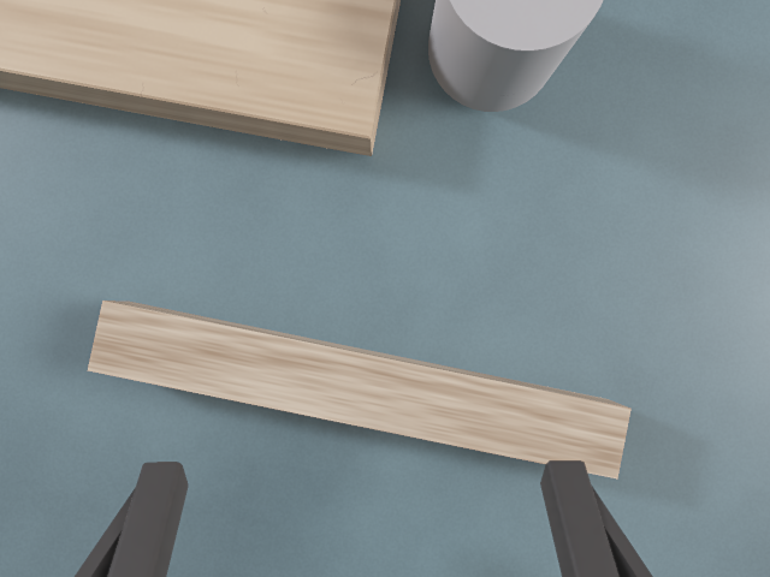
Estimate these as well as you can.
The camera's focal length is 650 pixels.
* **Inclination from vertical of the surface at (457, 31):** 0°
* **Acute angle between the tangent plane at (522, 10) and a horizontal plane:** 0°
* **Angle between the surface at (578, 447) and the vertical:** 90°
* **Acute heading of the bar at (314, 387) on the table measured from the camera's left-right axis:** 12°
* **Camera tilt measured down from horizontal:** 88°
